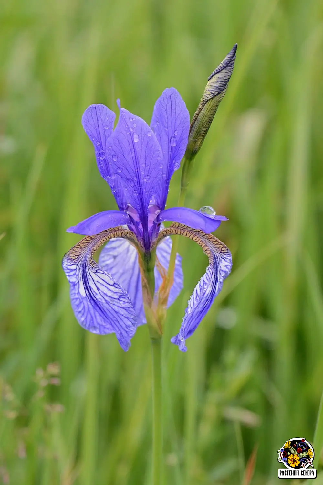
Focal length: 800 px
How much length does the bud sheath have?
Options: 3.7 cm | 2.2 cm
3.7 cm
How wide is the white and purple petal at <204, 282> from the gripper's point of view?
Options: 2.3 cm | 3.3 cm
2.3 cm
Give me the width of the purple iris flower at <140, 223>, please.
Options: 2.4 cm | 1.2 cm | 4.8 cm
4.8 cm
